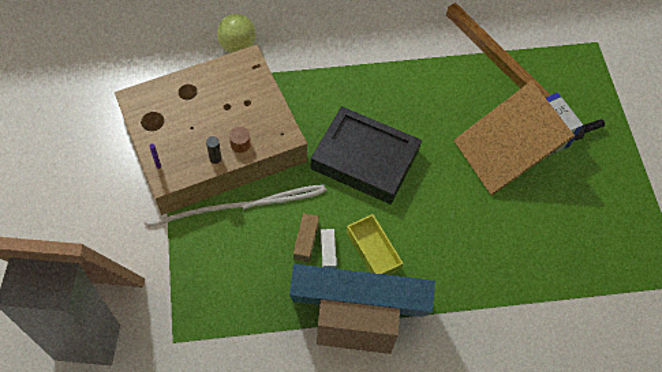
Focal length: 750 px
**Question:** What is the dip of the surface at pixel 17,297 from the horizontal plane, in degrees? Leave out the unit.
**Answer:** 0

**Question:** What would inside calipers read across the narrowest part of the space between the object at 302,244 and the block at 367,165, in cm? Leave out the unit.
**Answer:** 7

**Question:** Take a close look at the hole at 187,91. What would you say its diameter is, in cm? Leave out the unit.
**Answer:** 3

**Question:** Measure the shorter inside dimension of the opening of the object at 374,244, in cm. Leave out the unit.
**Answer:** 3

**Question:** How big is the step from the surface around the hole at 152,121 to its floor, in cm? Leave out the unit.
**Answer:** 3

